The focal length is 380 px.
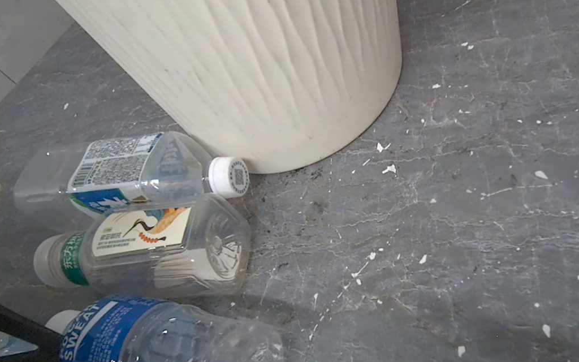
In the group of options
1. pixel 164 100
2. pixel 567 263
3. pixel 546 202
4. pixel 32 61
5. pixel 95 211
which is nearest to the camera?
pixel 567 263

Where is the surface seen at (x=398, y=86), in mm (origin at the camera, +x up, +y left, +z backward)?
(80, -101, -346)

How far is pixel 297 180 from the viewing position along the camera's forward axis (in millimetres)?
333

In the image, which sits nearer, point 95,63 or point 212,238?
point 212,238

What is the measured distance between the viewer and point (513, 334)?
19.4cm

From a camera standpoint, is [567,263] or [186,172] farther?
[186,172]

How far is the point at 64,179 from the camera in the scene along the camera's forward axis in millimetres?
349

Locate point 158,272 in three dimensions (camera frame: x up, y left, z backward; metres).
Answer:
(-0.059, 0.084, -0.271)

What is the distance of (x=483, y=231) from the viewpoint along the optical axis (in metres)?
0.236

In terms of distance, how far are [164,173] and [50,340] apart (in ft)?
0.398

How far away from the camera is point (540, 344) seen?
0.607 ft

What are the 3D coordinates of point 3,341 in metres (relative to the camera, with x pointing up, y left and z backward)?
(-0.099, 0.177, -0.274)

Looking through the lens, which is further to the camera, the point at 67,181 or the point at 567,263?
the point at 67,181

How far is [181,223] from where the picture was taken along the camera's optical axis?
26.8 centimetres

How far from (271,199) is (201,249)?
0.086 m

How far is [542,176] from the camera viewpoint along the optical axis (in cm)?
24.0

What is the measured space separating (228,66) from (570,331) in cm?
25.3

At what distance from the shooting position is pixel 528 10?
334mm

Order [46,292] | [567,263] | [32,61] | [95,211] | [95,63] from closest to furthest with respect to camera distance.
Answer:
1. [567,263]
2. [95,211]
3. [46,292]
4. [95,63]
5. [32,61]

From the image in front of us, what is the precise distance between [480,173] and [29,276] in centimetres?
41.4

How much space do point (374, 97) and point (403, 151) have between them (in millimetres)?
50

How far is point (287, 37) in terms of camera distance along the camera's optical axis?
0.818 feet

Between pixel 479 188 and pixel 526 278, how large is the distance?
0.071 m
